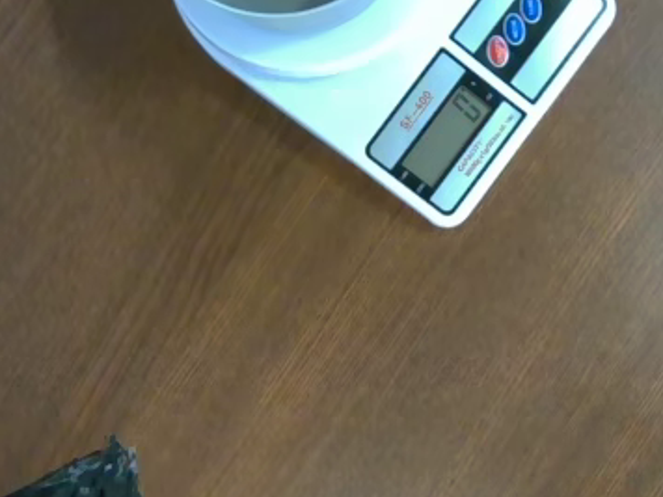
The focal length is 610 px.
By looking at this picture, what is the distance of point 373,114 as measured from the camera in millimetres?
310

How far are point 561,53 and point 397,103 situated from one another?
9.0 centimetres

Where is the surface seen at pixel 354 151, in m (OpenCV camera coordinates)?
(0.013, -0.049, 0.311)

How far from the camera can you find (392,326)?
0.323 meters

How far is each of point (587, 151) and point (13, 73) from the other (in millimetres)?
319

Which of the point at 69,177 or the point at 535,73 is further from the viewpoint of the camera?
the point at 69,177

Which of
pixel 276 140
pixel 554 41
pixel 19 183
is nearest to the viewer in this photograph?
pixel 554 41

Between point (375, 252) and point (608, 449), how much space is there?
164 millimetres

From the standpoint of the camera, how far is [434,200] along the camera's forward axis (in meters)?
0.308

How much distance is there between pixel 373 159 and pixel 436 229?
0.051m

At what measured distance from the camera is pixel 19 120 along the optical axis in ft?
1.206

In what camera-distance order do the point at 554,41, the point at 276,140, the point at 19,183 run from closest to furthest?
the point at 554,41 < the point at 276,140 < the point at 19,183

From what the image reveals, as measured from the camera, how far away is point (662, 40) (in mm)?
310

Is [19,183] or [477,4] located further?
[19,183]

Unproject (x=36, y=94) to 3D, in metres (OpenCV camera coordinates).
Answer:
(-0.160, -0.085, 0.367)

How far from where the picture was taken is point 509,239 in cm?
31.6

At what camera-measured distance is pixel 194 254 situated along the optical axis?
34.4 centimetres

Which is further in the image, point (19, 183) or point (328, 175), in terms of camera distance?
point (19, 183)

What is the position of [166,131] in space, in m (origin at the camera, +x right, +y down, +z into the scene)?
(-0.088, -0.064, 0.353)

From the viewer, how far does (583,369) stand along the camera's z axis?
0.998 feet

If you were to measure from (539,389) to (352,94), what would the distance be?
0.182 m

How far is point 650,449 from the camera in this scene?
0.968 ft

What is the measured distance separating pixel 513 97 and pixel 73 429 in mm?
294
